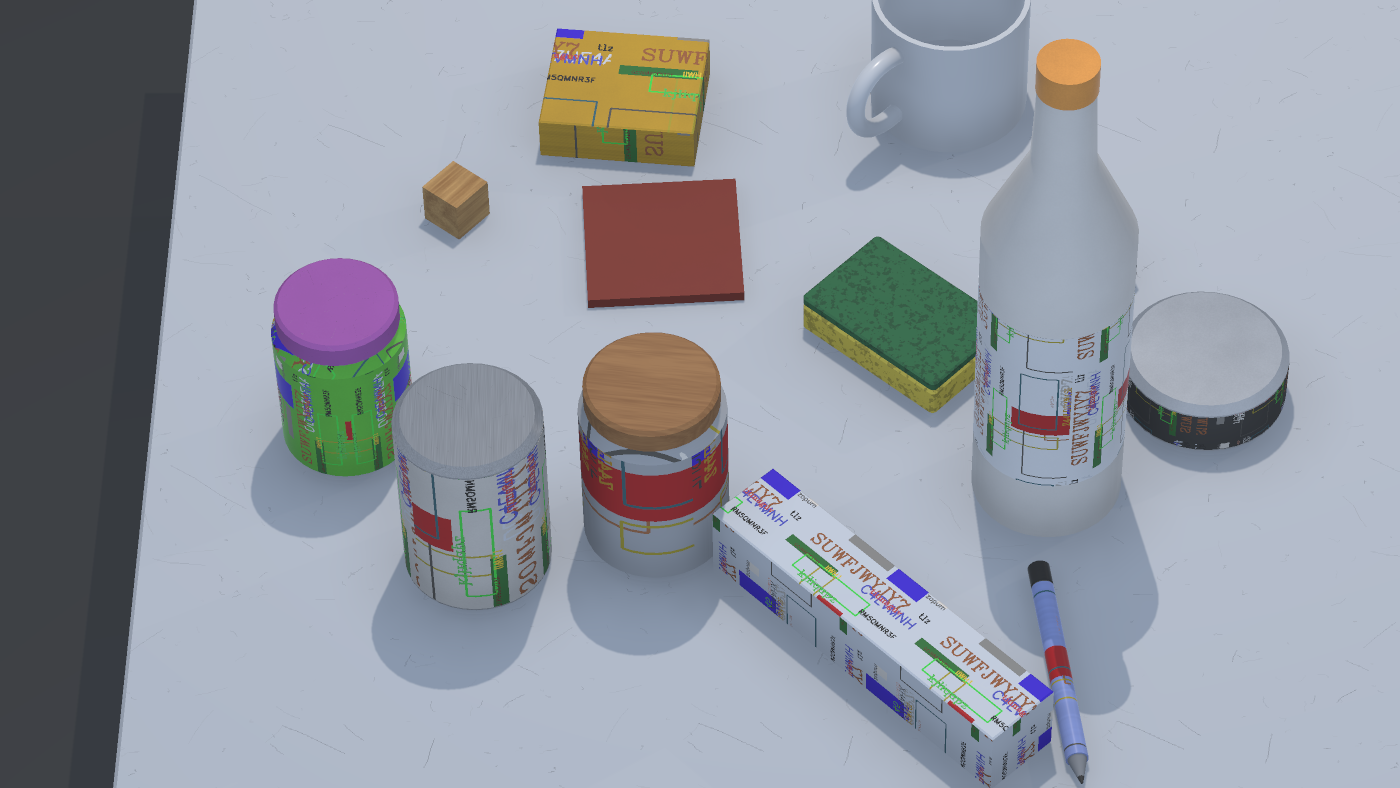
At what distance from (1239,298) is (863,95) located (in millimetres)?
229

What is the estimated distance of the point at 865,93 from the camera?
2640 mm

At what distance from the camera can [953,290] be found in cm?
259.3

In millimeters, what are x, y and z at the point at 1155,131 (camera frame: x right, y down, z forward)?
(246, -142, 2699)

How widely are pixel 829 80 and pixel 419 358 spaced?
0.294m

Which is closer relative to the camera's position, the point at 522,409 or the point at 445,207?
the point at 522,409

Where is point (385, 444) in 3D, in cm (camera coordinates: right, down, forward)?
(-15.9, 2.6, 253.4)

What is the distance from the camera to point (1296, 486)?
8.315 feet

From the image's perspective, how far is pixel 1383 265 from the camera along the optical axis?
8.635 feet

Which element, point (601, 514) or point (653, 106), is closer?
point (601, 514)

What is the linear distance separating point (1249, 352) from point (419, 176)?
46.2 centimetres

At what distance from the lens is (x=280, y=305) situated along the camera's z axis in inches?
98.08

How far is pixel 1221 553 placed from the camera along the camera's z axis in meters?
2.507

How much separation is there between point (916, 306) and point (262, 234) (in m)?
0.355

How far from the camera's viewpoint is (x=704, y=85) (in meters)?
2.706

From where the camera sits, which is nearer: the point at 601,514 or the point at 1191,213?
the point at 601,514

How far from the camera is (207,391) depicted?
2.589 meters

